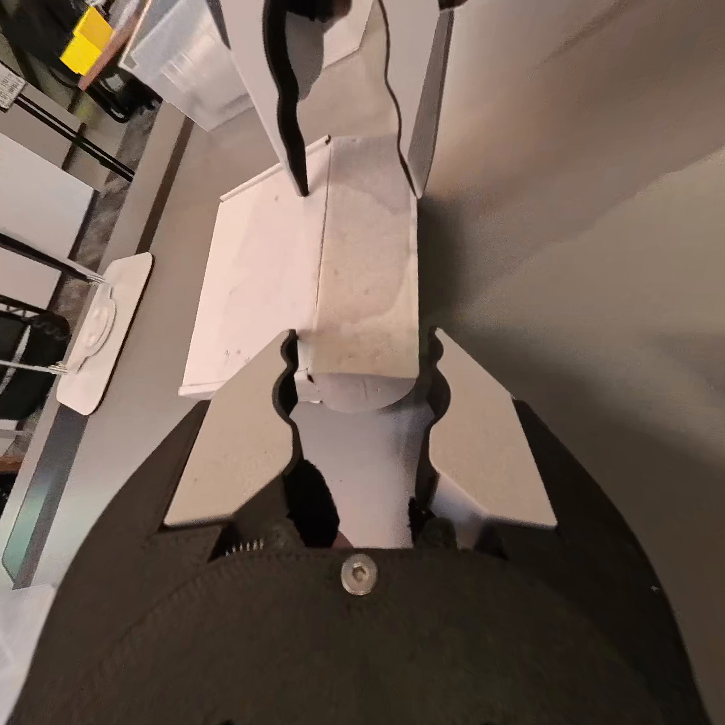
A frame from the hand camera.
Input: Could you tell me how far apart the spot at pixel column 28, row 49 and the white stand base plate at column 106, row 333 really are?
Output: The distance is about 3.038 metres.
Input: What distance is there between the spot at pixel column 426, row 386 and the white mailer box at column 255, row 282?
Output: Best guess: 0.118 metres.
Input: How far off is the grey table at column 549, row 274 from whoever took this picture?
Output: I'd estimate 0.150 metres.
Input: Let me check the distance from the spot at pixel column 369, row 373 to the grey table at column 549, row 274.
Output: It's about 0.103 metres.
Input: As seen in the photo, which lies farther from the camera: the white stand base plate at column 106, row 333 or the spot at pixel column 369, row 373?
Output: The farther one is the white stand base plate at column 106, row 333.
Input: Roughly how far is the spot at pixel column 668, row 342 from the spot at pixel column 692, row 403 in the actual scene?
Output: approx 0.025 metres
